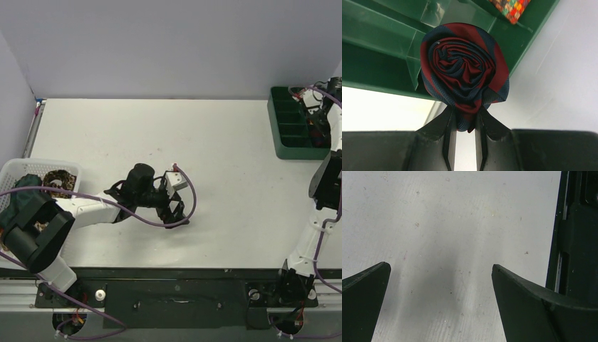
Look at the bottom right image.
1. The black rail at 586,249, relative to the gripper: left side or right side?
Right
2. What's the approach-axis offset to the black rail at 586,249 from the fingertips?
8.8 cm
